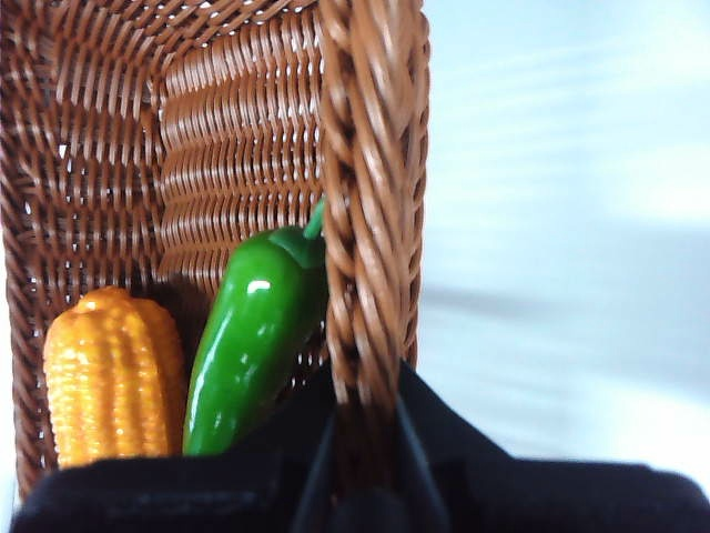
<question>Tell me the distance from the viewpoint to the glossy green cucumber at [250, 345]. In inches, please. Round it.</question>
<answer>5 in</answer>
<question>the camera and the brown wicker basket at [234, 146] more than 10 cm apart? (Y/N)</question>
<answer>Y</answer>
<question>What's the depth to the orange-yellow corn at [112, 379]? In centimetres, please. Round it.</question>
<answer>19 cm</answer>
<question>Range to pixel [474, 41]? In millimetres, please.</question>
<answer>286 mm</answer>
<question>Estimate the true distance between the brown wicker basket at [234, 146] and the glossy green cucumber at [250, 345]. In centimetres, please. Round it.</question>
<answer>10 cm</answer>
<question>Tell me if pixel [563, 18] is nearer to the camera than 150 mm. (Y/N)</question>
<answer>N</answer>
